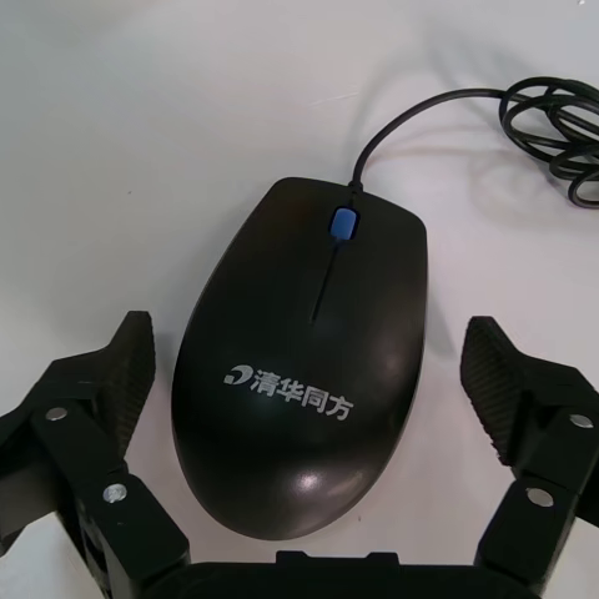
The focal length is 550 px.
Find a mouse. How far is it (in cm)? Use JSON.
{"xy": [303, 412], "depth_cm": 12.6}
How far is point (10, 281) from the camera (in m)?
0.182
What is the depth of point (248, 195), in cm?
20.9
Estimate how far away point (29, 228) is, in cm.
19.2
